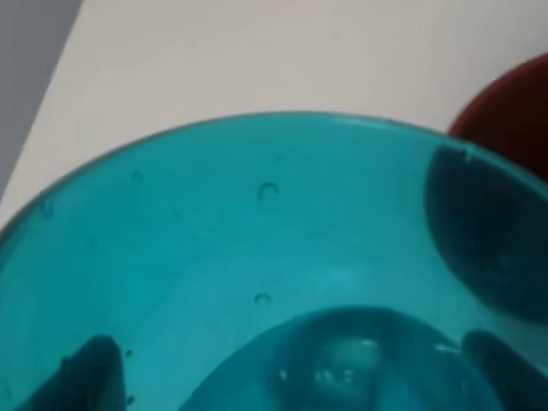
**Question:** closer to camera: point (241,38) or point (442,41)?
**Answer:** Point (442,41).

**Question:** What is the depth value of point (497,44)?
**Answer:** 300 millimeters.

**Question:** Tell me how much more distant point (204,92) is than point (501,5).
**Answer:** 72 millimeters.

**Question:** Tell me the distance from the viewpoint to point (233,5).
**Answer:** 402 millimeters.

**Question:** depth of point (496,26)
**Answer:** 304 millimeters.

